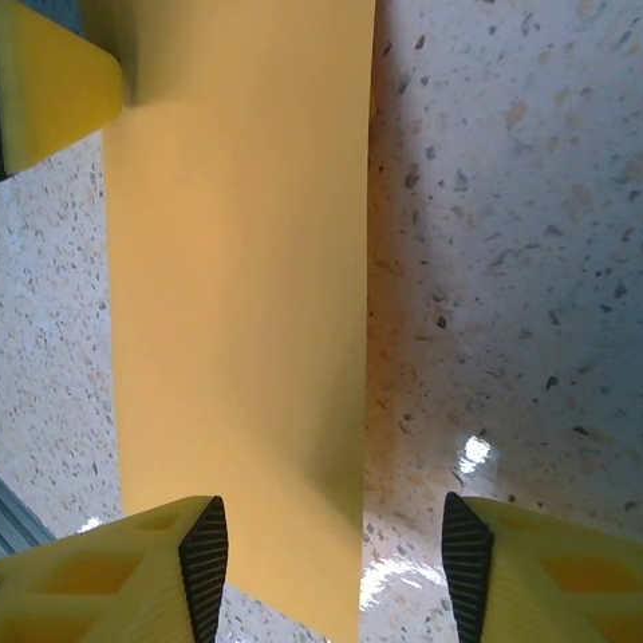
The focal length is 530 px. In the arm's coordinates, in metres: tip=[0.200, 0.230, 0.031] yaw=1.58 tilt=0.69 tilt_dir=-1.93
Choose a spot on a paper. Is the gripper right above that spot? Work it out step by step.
Paper: pixel (235, 153)
Where the gripper would land: (406, 466)
Error right in the picture: about -0.045 m
Error up in the picture: about 0.066 m
Picture right, in the arm's axes = (cos(yaw), sin(yaw)) = (cos(1.58), sin(1.58)) = (-0.009, 1.000)
Picture up, in the arm's axes = (-sin(yaw), cos(yaw)) = (-1.000, -0.009)
Move = error right * picture right + error up * picture up = -0.045 * (-0.009, 1.000) + 0.066 * (-1.000, -0.009) = (-0.066, -0.046) m
Target = tip + move = (0.200, 0.230) + (-0.066, -0.046) = (0.134, 0.184) m
Distance to move = sqrt((-0.066)^2 + (-0.046)^2) = 0.080 m
Lined up (within 0.02 m)? 0.080 >= 0.02, so no
